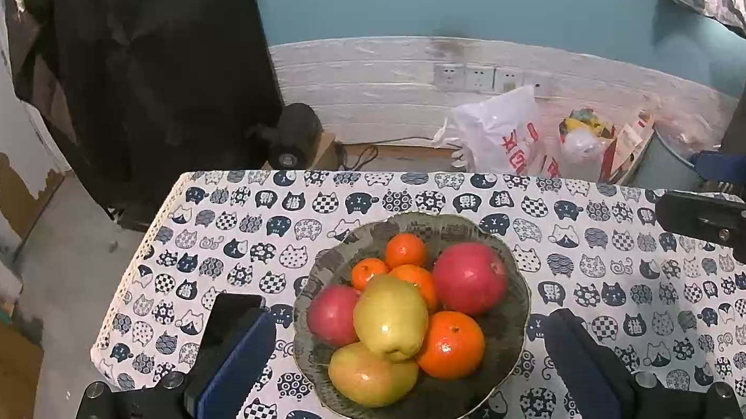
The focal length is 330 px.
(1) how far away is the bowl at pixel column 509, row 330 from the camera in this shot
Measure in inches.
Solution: 12.4 in
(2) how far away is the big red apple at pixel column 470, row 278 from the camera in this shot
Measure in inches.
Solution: 11.6 in
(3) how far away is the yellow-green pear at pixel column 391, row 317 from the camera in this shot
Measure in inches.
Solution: 9.8 in
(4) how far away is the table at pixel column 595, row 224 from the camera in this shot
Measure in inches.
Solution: 16.6 in
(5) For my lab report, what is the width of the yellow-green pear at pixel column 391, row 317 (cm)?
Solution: 6.5 cm
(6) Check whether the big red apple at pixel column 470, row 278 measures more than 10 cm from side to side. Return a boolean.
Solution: false
